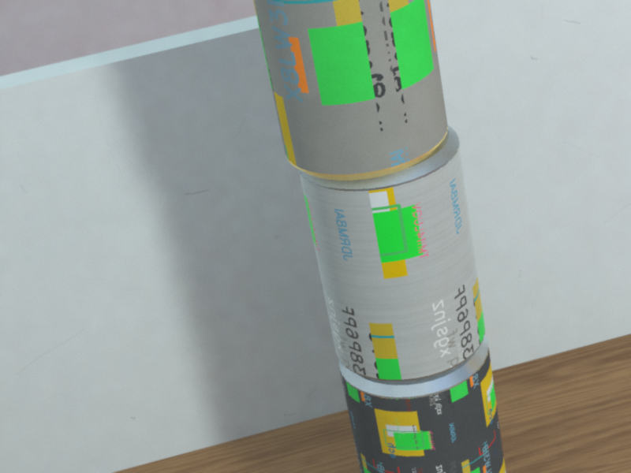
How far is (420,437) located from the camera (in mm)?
639

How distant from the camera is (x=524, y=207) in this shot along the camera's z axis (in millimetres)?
771

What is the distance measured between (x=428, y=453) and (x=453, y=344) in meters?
0.058

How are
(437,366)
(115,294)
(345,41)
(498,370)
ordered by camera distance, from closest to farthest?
(345,41) < (437,366) < (115,294) < (498,370)

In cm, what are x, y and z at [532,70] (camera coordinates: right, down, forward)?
(11.9, -9.1, 73.4)

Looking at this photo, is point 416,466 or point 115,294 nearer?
point 416,466

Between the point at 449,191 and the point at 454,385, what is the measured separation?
0.320ft

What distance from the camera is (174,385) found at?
77.7cm

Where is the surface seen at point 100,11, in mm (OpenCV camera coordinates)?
(-421, -441, 2624)

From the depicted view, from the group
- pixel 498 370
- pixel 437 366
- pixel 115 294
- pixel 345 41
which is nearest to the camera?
pixel 345 41

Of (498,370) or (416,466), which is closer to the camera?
(416,466)

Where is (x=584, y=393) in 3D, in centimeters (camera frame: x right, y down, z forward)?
(15.7, 9.2, 78.1)

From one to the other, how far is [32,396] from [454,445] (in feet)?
0.841

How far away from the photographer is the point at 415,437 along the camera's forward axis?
639mm

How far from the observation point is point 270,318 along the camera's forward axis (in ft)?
2.525

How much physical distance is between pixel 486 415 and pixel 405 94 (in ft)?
0.586

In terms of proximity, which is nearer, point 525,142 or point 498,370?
point 525,142

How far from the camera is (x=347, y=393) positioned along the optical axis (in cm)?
65.6

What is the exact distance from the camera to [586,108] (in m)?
0.751

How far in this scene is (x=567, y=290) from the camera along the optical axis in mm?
802

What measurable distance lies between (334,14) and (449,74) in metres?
0.198

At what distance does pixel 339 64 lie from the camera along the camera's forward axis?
548mm

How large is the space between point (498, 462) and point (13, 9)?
2.063 metres
